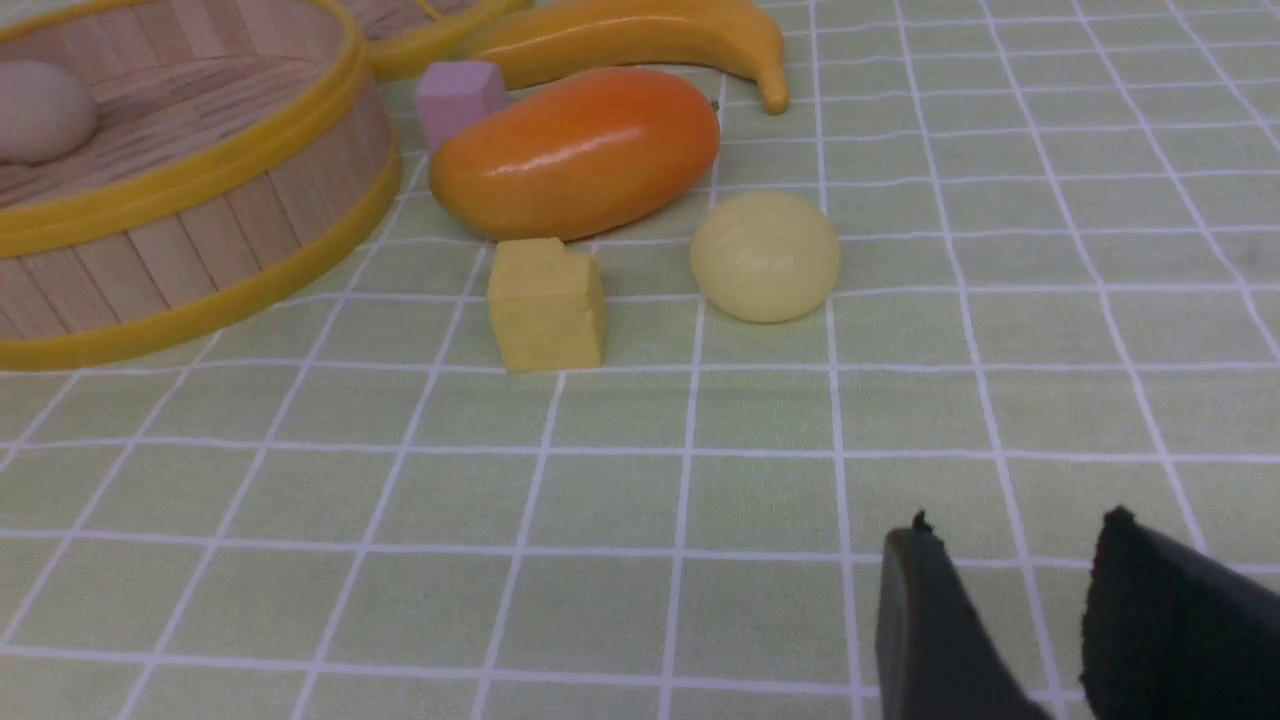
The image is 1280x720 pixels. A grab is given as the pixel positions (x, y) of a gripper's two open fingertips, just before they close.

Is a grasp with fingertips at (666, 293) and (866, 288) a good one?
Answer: Yes

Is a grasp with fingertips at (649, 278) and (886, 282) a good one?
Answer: Yes

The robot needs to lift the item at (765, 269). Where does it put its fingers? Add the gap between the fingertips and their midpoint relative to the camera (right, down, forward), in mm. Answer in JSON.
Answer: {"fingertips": [[654, 296], [876, 261]], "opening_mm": 85, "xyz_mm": [40, -37, 343]}

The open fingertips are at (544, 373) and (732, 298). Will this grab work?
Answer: No

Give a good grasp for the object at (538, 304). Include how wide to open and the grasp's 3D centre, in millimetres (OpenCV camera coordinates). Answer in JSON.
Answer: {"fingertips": [[478, 330], [633, 318]], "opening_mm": 59, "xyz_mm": [-38, -19, 337]}

